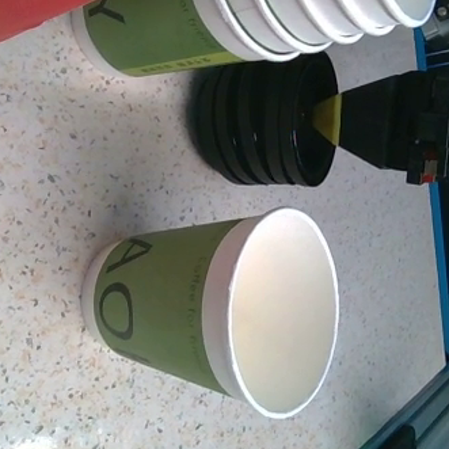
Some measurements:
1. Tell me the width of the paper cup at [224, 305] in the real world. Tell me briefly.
The width of the paper cup at [224, 305] is 7.6 cm.
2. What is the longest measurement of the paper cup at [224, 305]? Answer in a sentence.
The real-world length of the paper cup at [224, 305] comes to approximately 12.0 cm.
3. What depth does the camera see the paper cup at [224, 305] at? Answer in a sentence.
The camera's distance to the paper cup at [224, 305] comes out to 19.9 cm.
